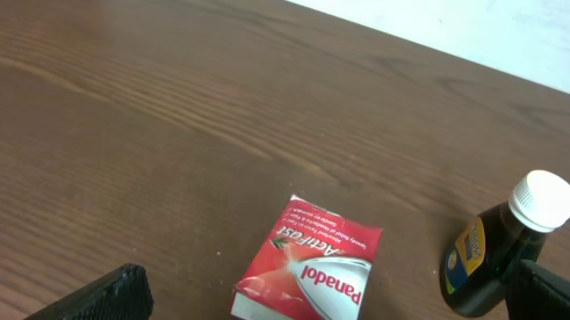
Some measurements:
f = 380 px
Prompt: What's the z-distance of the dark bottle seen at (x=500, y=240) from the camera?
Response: 8.8 inches

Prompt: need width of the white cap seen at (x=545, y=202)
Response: 1.2 inches

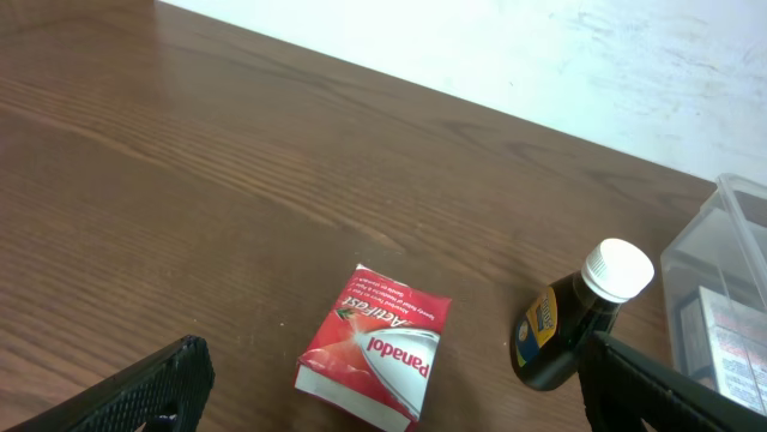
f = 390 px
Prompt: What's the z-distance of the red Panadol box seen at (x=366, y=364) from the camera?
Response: 8.5 inches

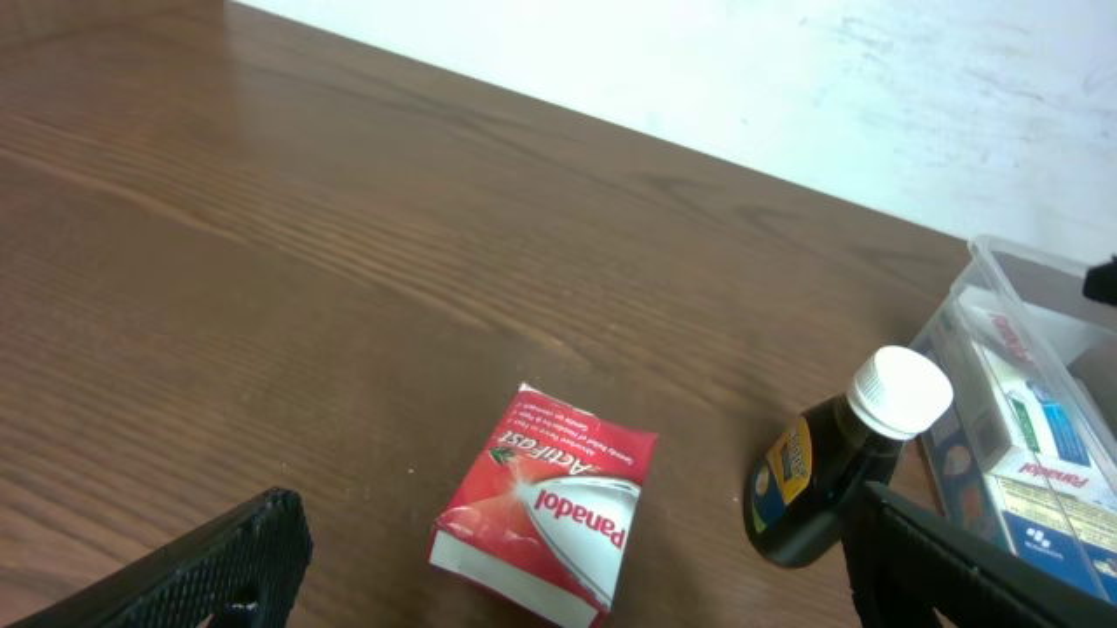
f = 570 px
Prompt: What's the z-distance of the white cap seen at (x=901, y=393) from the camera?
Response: 8.0 inches

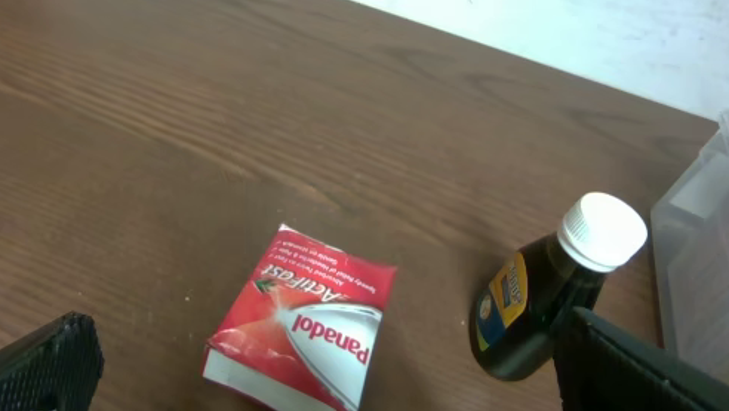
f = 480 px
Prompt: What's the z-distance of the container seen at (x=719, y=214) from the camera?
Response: 12.0 inches

